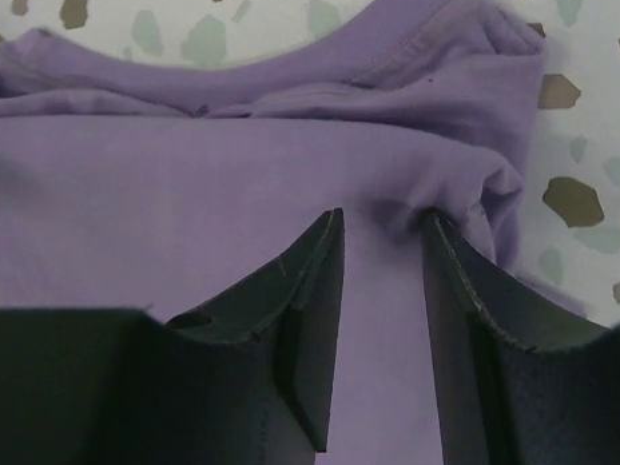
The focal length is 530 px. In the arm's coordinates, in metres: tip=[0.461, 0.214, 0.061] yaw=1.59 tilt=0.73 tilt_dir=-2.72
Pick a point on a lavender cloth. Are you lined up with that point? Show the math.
Lavender cloth: at (115, 198)
Going straight down, the gripper lands at: (406, 199)
Offset right in the picture ≈ -0.130 m
Offset up in the picture ≈ -0.014 m
Picture right, in the arm's axes = (cos(yaw), sin(yaw)) = (cos(1.59), sin(1.59)) = (-0.019, 1.000)
Picture up, in the arm's axes = (-sin(yaw), cos(yaw)) = (-1.000, -0.019)
Move = offset right × picture right + offset up × picture up = -0.130 × (-0.019, 1.000) + (-0.014) × (-1.000, -0.019) = (0.016, -0.130) m
Target = tip + move = (0.461, 0.214) + (0.016, -0.130) = (0.477, 0.084) m
Length of the move = √(0.016² + (-0.130)²) = 0.131 m
Lined up (within 0.02 m)? 0.131 ≥ 0.02, so no
